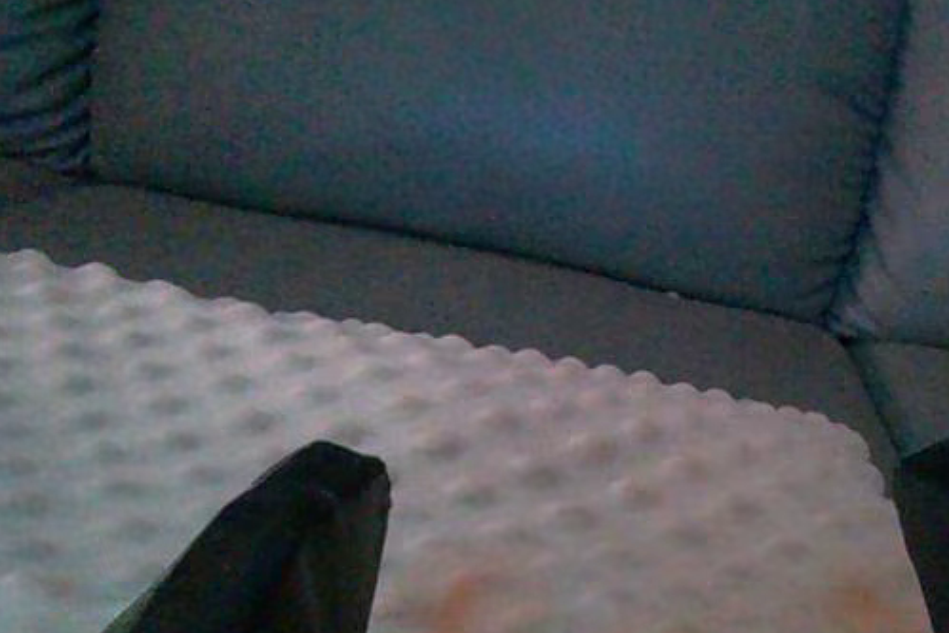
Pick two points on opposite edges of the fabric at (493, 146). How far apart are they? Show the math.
Physical span ≈ 49.9 cm
Edges: (96, 146), (871, 146)
Apparent span = 871 - 96 = 775 px
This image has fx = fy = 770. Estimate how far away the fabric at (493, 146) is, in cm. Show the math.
Depth = focal length * physical span / apparent span = 770 * 49.9 / 775 = 49.6 cm
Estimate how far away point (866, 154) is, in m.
0.486
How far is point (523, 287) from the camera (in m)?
0.466
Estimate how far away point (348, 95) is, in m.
0.463
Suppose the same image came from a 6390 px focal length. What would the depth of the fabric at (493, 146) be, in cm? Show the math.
Depth = focal length * physical span / apparent span = 6390 * 49.9 / 775 = 411.4 cm
